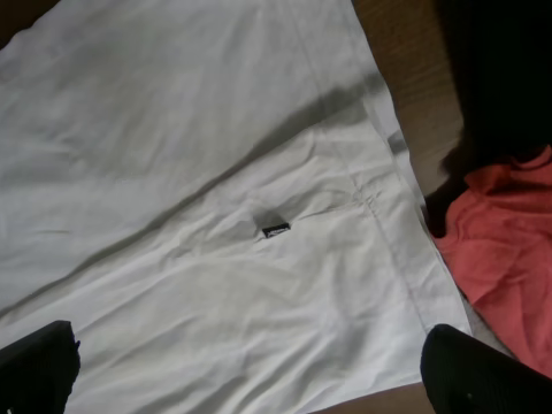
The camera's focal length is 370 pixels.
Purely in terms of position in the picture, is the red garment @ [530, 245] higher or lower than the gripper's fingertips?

higher

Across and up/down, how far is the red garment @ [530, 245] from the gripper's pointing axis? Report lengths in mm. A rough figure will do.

right by 162, down by 39

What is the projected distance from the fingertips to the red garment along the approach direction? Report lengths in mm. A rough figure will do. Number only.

115

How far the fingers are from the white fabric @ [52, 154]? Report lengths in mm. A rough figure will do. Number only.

201

